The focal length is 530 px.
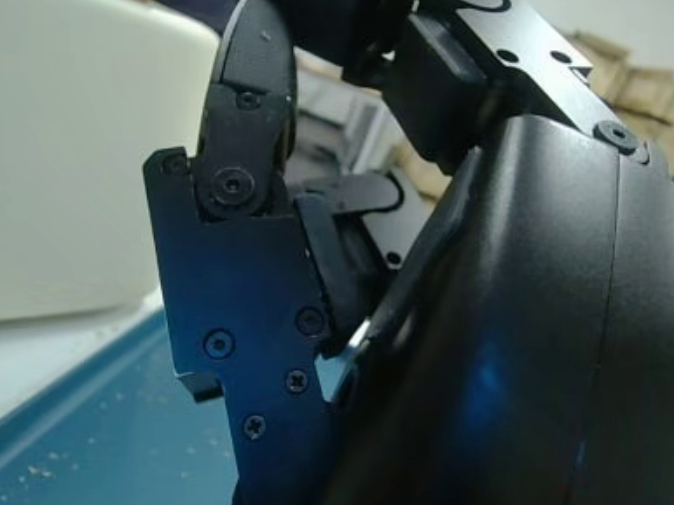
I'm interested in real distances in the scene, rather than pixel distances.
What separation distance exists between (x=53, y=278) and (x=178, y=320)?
8.80 inches

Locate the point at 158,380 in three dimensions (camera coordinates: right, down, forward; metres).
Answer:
(-0.087, 0.062, 0.261)

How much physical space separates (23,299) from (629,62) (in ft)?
11.934

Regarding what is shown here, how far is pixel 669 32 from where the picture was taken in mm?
3033

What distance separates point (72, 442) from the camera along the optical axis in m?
0.210

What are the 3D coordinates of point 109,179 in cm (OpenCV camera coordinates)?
(-11.1, -3.6, 25.9)

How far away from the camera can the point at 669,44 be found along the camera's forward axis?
3.055m

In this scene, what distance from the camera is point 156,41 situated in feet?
0.793

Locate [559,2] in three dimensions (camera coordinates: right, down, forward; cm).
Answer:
(131.4, -147.3, 303.8)

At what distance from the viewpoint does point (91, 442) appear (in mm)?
214

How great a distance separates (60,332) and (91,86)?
0.126 meters

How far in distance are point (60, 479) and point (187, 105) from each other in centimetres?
17.7

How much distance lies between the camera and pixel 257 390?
72 mm

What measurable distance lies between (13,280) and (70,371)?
5.5 cm

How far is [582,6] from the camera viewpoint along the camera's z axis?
9.934 ft

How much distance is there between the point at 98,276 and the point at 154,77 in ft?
0.355

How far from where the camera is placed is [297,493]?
69 millimetres

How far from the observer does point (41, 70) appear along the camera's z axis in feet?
0.704
